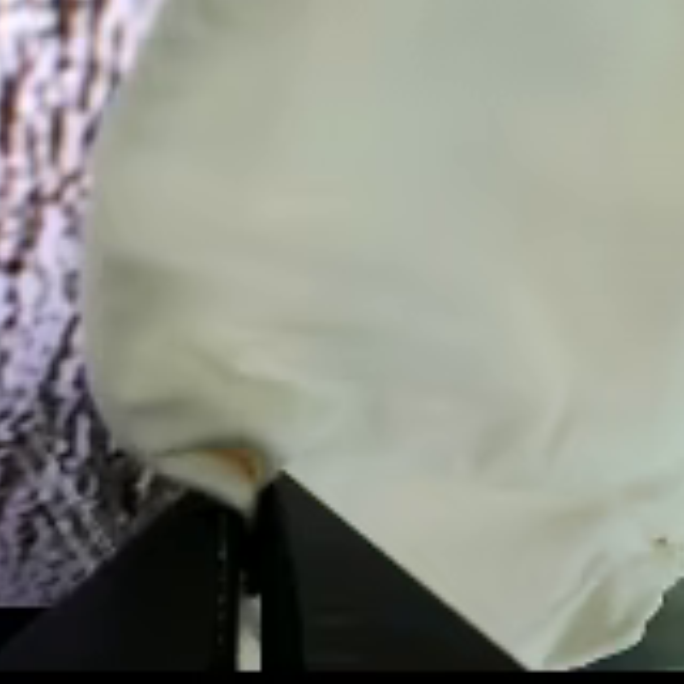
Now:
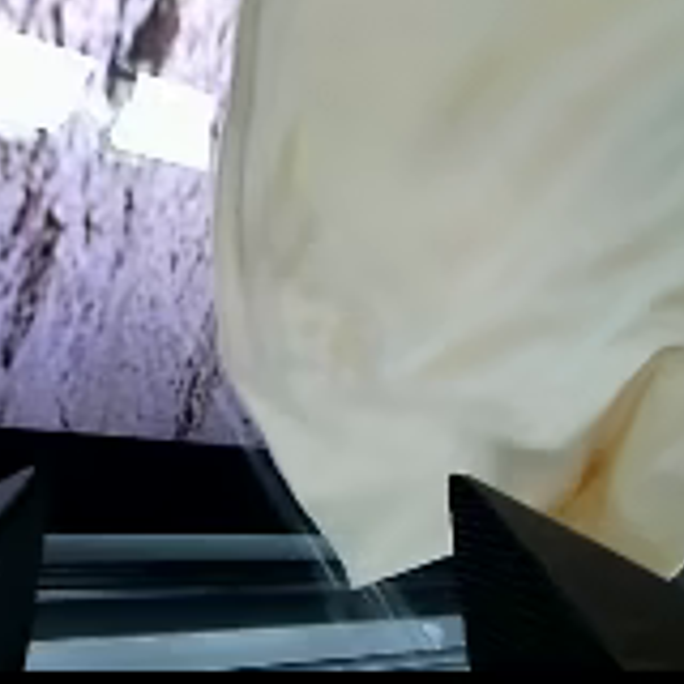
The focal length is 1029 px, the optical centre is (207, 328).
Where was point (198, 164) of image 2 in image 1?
moved
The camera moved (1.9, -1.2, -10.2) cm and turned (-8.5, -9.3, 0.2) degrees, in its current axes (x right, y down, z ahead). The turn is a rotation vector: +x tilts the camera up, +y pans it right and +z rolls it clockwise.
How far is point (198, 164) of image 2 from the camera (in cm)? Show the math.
Same point in image 1: it moved, so can't triangulate
Depth by eye ≈ 22.6 cm
